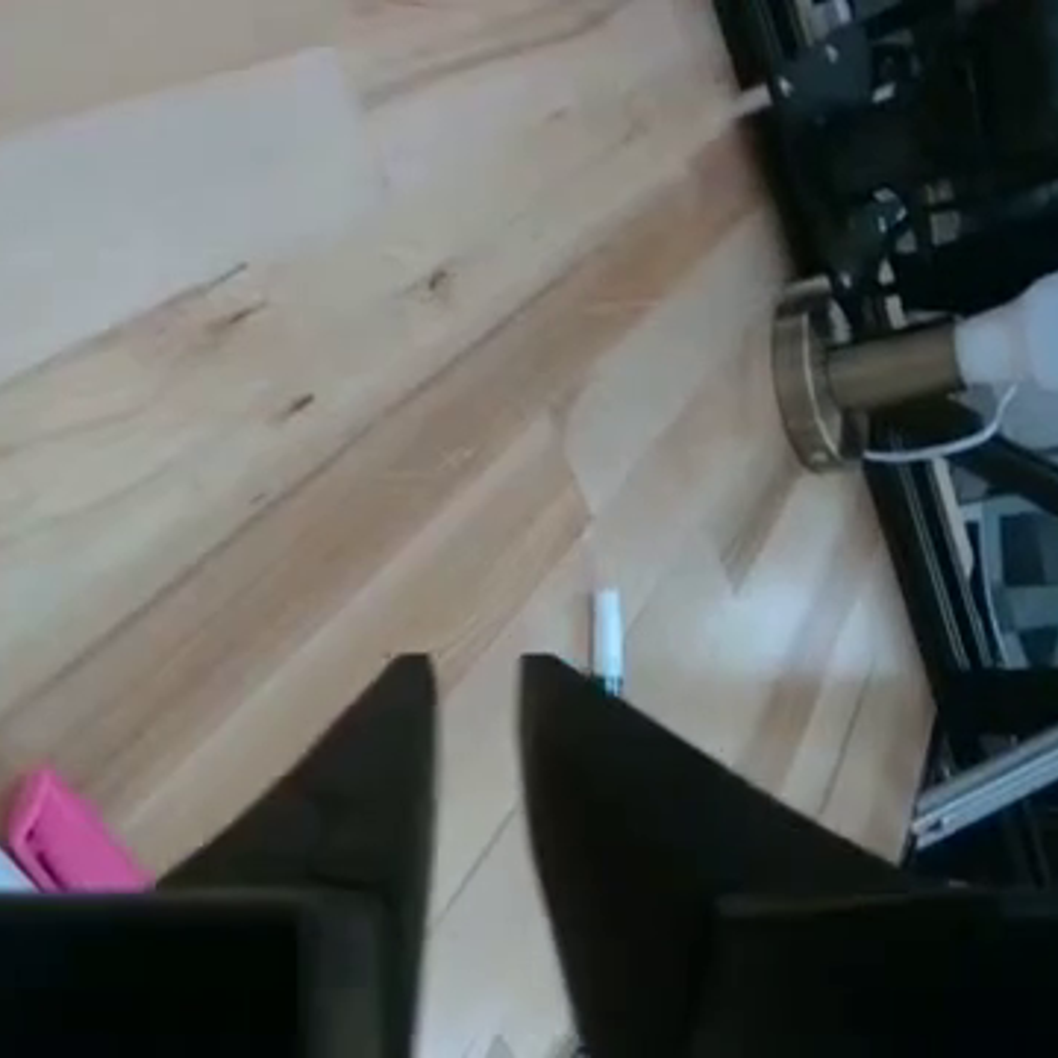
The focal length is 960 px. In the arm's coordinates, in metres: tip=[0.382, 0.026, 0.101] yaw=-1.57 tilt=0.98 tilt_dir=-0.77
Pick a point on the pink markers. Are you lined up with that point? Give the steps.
Pink markers: at (83, 844)
Spot straight below the gripper: (37, 749)
Offset right in the picture ≈ 0.008 m
Offset up in the picture ≈ -0.018 m
Picture right, in the arm's axes = (cos(yaw), sin(yaw)) = (cos(-1.57), sin(-1.57)) = (0.001, -1.000)
Picture up, in the arm's axes = (-sin(yaw), cos(yaw)) = (1.000, 0.001)
Move = offset right · picture right + offset up · picture up = 0.008 · (0.001, -1.000) + (-0.018) · (1.000, 0.001) = (-0.018, -0.008) m
New position = tip + move = (0.382, 0.026) + (-0.018, -0.008) = (0.364, 0.018) m
Length of the move = √((-0.018)² + (-0.008)²) = 0.01970 m
Lined up (within 0.02 m)? 0.01970 < 0.02, so yes
